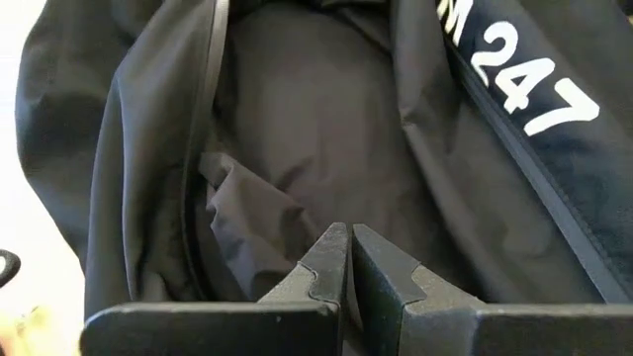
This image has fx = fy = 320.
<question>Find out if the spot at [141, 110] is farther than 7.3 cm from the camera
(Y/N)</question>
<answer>Y</answer>
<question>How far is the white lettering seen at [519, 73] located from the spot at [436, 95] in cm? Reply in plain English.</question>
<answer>Measured in 3D, the distance from the white lettering seen at [519, 73] to the spot at [436, 95] is 4.9 cm.</answer>
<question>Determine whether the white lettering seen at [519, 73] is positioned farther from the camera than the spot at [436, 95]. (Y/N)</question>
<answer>N</answer>
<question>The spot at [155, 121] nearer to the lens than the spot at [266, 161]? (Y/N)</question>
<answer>Y</answer>
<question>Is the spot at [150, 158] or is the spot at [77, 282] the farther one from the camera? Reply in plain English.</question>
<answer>Between the spot at [150, 158] and the spot at [77, 282], the more distant from the lens is the spot at [77, 282].</answer>
